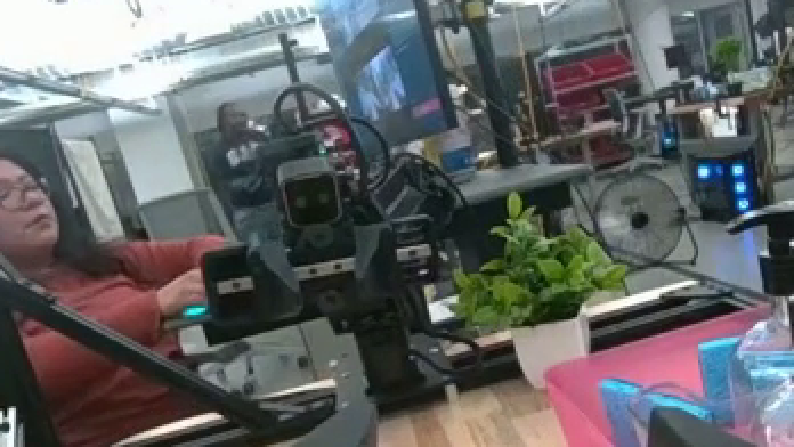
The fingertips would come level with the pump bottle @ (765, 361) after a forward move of 221 millimetres.
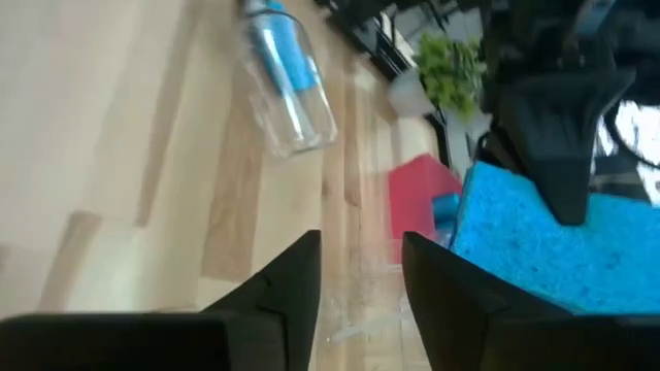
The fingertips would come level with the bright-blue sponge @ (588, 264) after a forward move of 34 millimetres.
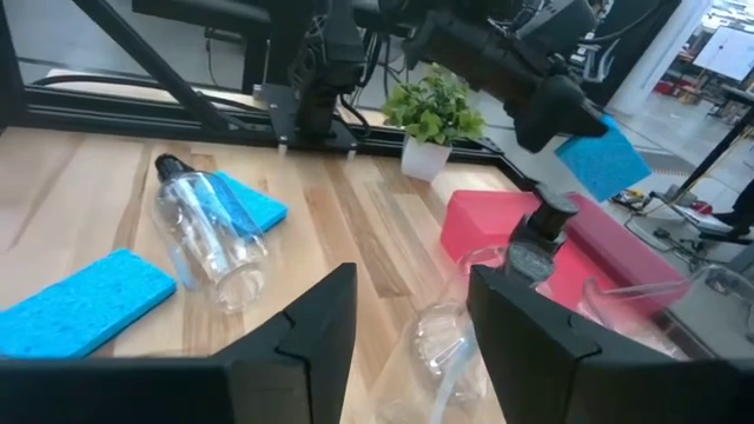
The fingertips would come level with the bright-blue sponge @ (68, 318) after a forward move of 128 millimetres.
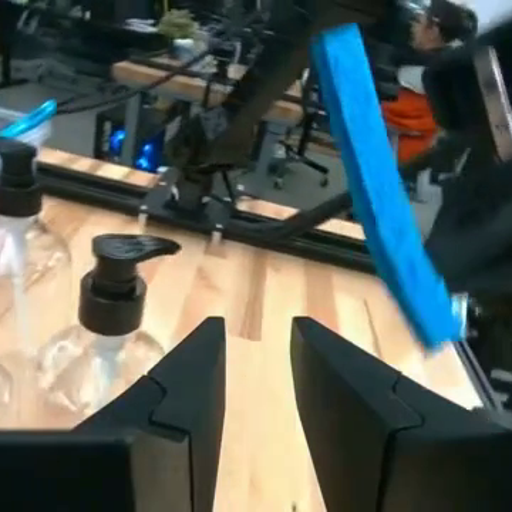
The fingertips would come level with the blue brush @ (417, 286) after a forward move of 31 millimetres.
